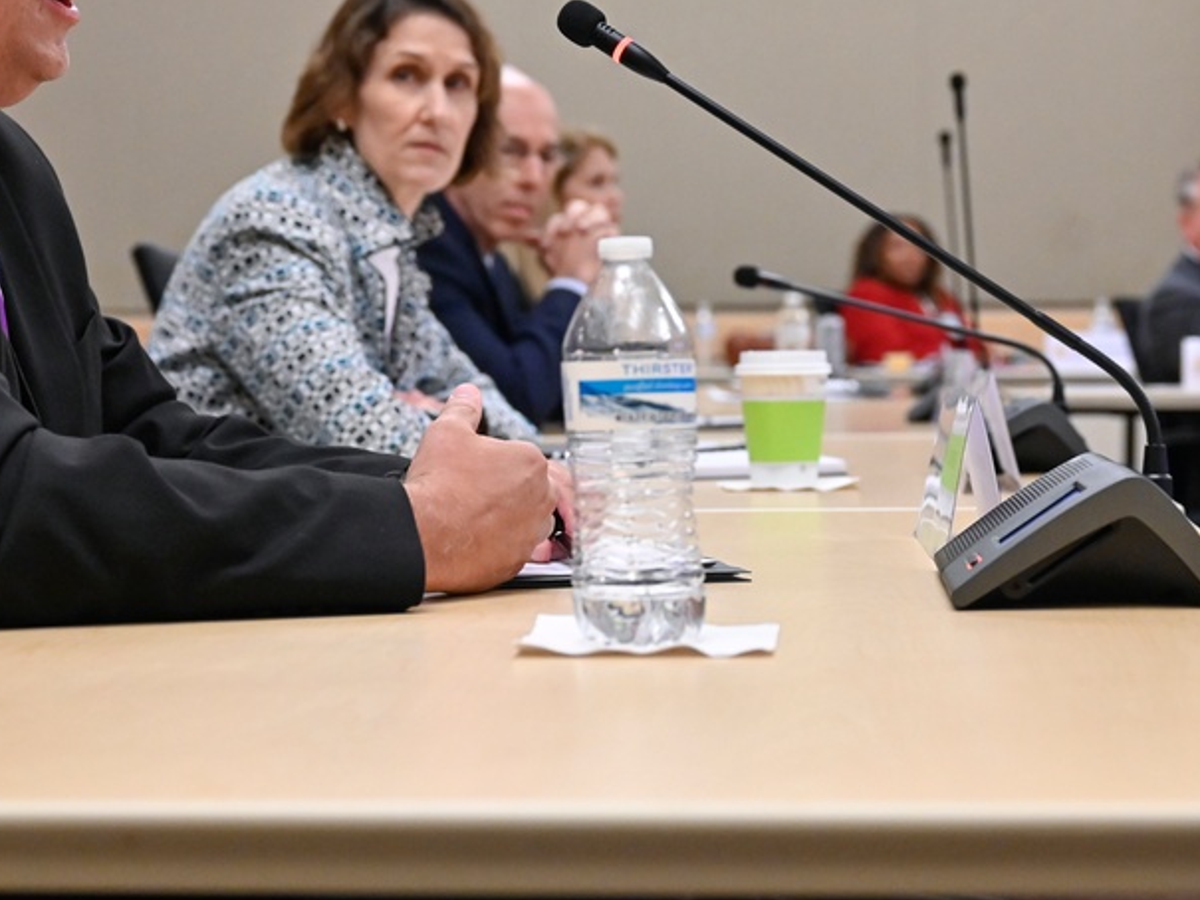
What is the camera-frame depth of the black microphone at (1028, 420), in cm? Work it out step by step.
Opposite edges: (745, 265), (1054, 468)
Real span parallel to the image plane: about 38.5 cm
Span in pixels = sqrt((1054 - 745)^2 + (468 - 265)^2) = 370 px
Focal length: about 1940 px
Distance from the camera = focal length * real span / span in pixels = 1940 * 38.5 / 370 = 201.9 cm
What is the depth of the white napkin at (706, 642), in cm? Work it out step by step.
Opposite edges: (525, 634), (777, 645)
Real span parallel to the image plane: about 14.0 cm
Span in pixels = sqrt((777 - 525)^2 + (645 - 634)^2) = 252 px
Distance from the camera = focal length * real span / span in pixels = 1940 * 14.0 / 252 = 107.8 cm
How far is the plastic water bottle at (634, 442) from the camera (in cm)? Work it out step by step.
Opposite edges: (624, 235), (639, 652)
Real span parallel to the image plane: about 25.2 cm
Span in pixels = sqrt((639 - 624)^2 + (652 - 235)^2) = 417 px
Distance from the camera = focal length * real span / span in pixels = 1940 * 25.2 / 417 = 117.2 cm
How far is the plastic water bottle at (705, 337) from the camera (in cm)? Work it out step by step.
Opposite edges: (701, 301), (711, 366)
Real span parallel to the image plane: about 23.0 cm
Span in pixels = sqrt((711 - 701)^2 + (366 - 301)^2) = 66 px
Distance from the camera = focal length * real span / span in pixels = 1940 * 23.0 / 66 = 676.1 cm
